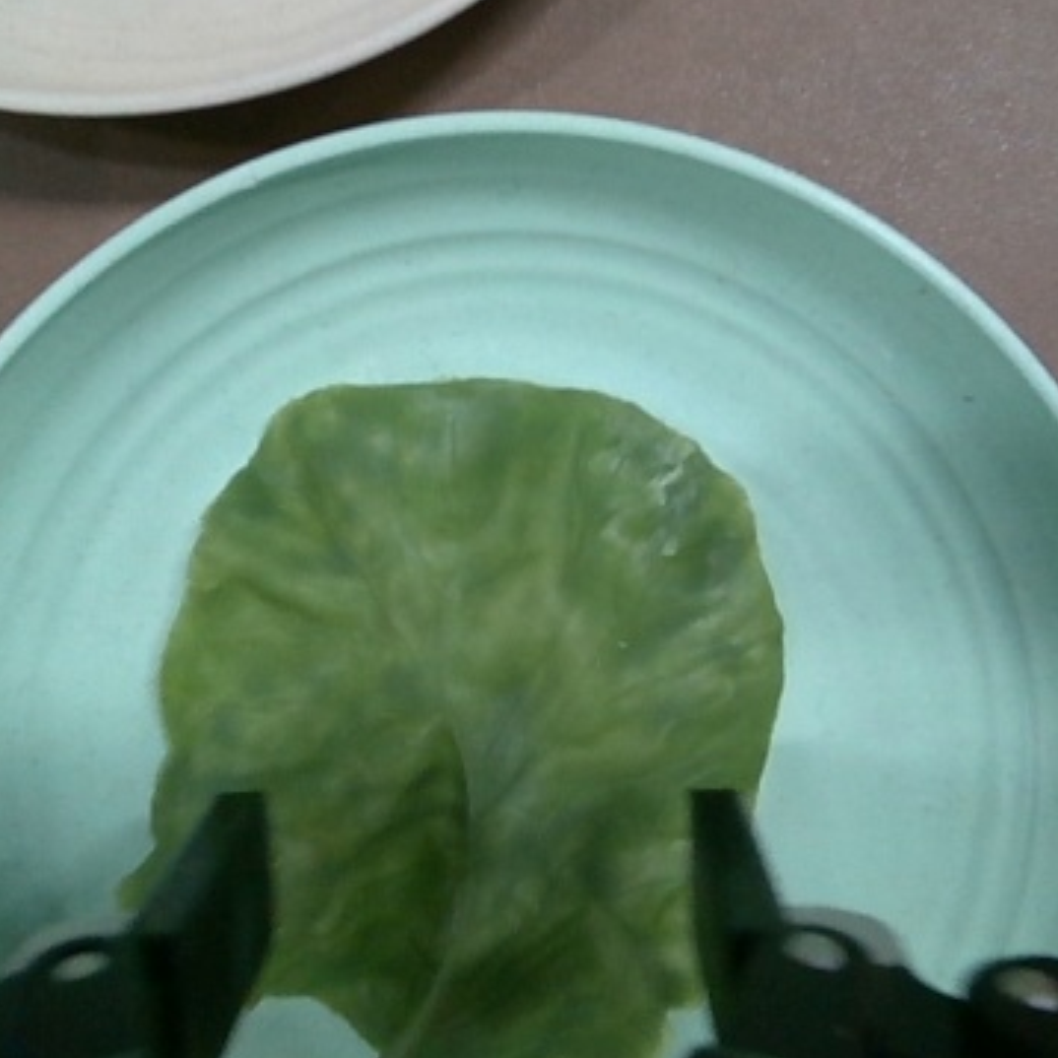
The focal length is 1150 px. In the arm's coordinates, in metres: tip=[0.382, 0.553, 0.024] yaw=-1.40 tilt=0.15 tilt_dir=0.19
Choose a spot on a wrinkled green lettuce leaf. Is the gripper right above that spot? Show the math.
Wrinkled green lettuce leaf: at (477, 628)
Going straight down, the gripper lands at: (478, 834)
Offset right in the picture: about 0.000 m
Offset up in the picture: about 0.029 m
Picture right, in the arm's axes = (cos(yaw), sin(yaw)) = (cos(-1.40), sin(-1.40)) = (0.170, -0.985)
Picture up, in the arm's axes = (-sin(yaw), cos(yaw)) = (0.985, 0.170)
Move = offset right * picture right + offset up * picture up = 0.000 * (0.170, -0.985) + 0.029 * (0.985, 0.170) = (0.029, 0.005) m
Goal = tip + move = (0.382, 0.553) + (0.029, 0.005) = (0.411, 0.558) m
Distance to move = sqrt(0.029^2 + 0.005^2) = 0.029 m
Lined up (within 0.02 m)? 0.029 >= 0.02, so no
